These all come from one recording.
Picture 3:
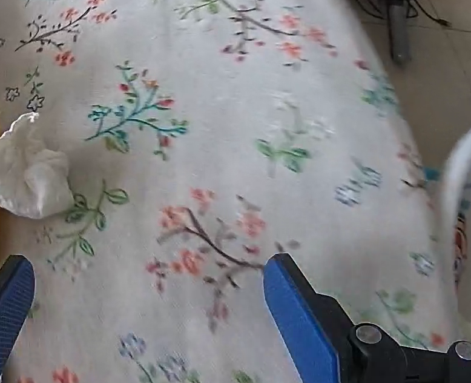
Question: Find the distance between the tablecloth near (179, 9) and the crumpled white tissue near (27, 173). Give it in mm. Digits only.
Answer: 119

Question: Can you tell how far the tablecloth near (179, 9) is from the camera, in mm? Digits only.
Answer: 186

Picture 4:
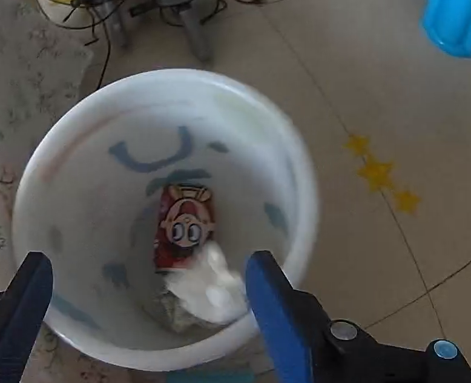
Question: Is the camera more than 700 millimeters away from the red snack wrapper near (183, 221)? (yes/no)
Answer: no

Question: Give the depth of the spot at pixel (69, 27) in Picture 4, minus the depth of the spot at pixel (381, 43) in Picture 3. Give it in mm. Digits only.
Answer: 100

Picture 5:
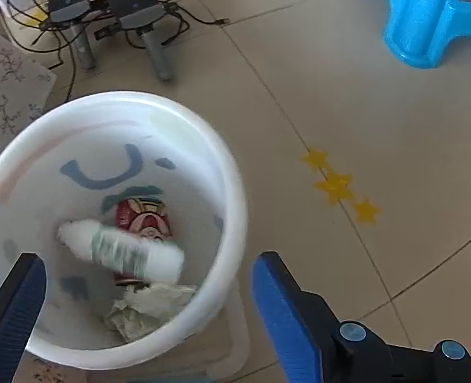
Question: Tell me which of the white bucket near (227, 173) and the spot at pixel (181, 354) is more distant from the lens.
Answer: spot at pixel (181, 354)

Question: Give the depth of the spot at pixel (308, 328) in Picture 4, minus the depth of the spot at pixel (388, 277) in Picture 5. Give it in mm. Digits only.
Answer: -424

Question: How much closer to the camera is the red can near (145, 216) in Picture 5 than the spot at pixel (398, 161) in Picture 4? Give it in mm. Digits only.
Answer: 189

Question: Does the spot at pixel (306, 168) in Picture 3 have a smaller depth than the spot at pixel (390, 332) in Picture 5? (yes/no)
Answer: yes

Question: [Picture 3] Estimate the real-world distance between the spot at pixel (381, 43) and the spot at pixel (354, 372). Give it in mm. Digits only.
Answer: 634

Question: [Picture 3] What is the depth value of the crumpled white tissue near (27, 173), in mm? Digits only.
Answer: 134

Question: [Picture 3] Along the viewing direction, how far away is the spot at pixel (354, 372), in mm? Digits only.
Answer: 72

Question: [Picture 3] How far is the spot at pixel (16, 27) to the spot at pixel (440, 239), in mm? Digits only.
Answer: 259

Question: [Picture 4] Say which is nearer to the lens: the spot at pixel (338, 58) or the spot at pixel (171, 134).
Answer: spot at pixel (171, 134)

